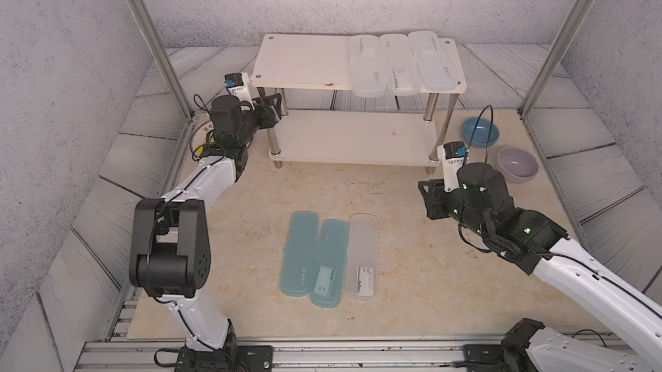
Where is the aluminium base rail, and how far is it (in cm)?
(376, 368), 75.6 cm
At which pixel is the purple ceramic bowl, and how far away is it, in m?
(515, 164), 1.053 m
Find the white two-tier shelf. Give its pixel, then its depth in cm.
(313, 109), 127.6 cm
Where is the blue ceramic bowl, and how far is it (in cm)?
(477, 132), 113.2 cm
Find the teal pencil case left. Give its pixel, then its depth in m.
(298, 260), 0.890 m
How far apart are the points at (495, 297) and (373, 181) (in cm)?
41.9
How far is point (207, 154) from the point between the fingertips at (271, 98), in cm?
27.4
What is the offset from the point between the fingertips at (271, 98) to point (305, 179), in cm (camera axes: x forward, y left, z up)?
14.4, -7.5, -22.5
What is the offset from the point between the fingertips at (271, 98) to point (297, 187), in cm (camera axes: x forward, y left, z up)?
12.7, -5.4, -24.8
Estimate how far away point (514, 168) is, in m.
1.032
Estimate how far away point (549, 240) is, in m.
0.510
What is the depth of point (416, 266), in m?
0.893
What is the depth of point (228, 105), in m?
0.719
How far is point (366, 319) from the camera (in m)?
0.814
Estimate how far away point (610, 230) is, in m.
0.899
